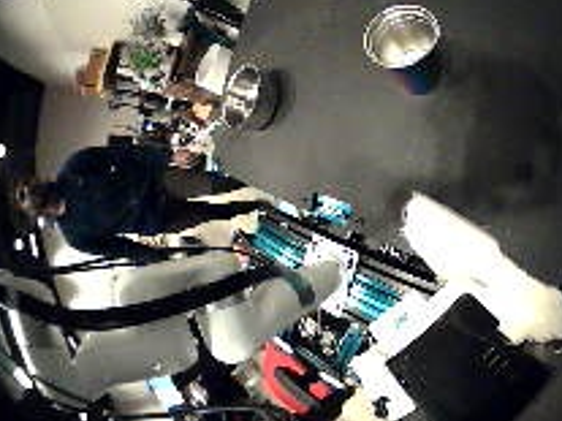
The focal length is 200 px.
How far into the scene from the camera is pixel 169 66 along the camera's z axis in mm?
1124

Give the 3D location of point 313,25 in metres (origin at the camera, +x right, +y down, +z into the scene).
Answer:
(0.068, -0.485, 0.418)

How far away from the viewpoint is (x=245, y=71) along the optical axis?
521mm

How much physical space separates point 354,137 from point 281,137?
0.703 feet

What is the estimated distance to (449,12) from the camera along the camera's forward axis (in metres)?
0.186

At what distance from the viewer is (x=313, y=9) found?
0.413 meters

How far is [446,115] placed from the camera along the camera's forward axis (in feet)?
0.787

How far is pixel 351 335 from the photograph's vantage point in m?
0.551

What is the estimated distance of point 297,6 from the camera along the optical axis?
45.9cm

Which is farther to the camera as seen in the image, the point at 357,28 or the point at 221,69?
the point at 221,69

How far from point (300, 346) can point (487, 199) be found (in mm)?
799

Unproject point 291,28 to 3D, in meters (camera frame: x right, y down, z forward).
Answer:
(0.011, -0.531, 0.477)

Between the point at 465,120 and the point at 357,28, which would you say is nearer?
the point at 465,120

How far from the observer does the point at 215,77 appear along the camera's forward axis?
1069 millimetres

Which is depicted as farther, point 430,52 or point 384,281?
point 384,281

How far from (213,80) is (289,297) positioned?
4.033 ft

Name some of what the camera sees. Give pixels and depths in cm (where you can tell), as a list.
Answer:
- dark grey table [495, 126]: 18.7 cm
- black flat panel [468, 378]

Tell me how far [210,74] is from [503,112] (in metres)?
1.322
